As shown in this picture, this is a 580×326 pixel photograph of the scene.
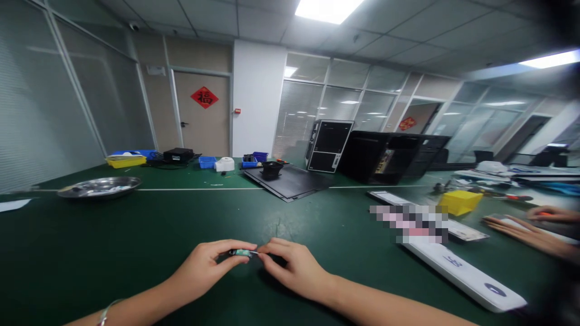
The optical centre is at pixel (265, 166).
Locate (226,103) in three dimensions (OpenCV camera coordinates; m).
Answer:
(-0.720, -1.535, 2.625)

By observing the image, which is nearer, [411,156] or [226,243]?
[226,243]

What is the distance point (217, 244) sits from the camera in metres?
0.24

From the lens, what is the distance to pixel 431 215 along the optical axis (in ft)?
1.40

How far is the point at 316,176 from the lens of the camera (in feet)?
2.79

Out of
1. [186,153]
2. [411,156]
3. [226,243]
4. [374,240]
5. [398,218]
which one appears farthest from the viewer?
[186,153]

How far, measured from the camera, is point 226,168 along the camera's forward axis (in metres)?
0.83

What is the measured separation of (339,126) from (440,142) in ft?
2.01

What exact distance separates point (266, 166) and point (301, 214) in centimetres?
36.8

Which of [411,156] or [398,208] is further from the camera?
[411,156]

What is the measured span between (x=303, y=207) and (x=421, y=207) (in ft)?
1.16

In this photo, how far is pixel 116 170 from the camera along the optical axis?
2.446ft

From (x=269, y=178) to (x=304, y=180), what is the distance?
0.19 meters

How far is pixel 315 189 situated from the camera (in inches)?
25.70

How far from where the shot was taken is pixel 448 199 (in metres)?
0.52

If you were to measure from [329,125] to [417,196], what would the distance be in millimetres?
645

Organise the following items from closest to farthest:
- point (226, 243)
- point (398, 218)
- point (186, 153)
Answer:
1. point (226, 243)
2. point (398, 218)
3. point (186, 153)

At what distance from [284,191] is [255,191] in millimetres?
123

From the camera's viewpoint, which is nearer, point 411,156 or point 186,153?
point 411,156

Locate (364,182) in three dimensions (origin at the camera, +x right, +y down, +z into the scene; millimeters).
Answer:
(544, 115, 780)

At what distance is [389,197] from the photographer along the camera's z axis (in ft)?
1.94

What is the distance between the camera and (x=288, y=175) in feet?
2.63

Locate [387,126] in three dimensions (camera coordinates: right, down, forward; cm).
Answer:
(280.1, -121.2, 326.1)
